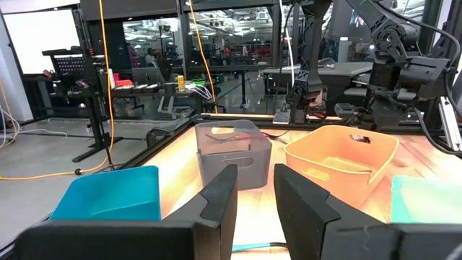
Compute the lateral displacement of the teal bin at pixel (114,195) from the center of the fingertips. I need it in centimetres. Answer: 21.0 centimetres to the left
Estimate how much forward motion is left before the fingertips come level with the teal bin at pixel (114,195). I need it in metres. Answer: 0.233 metres
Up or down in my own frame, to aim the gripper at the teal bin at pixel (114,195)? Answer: down
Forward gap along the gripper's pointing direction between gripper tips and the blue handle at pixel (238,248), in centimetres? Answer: 13.8 centimetres
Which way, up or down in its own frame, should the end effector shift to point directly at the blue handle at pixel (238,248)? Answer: down
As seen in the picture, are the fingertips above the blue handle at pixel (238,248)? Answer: yes
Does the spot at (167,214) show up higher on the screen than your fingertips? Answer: no
